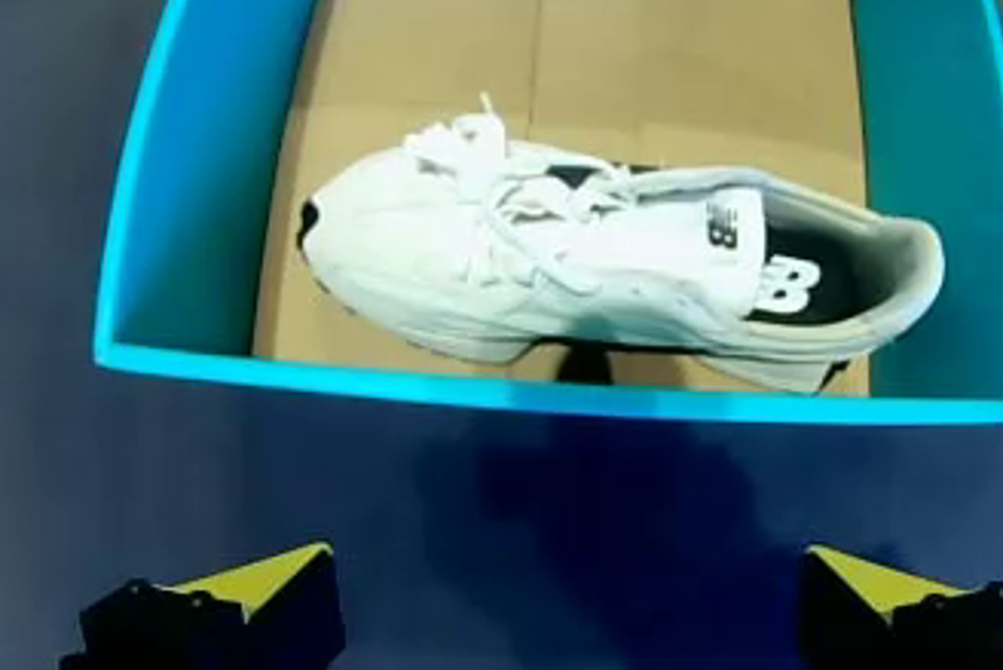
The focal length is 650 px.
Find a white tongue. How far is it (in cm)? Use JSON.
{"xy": [701, 243], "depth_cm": 24.3}
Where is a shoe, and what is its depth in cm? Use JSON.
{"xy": [484, 246], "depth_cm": 26.0}
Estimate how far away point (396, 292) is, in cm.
27.2
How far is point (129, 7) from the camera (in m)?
0.345
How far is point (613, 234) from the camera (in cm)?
24.7
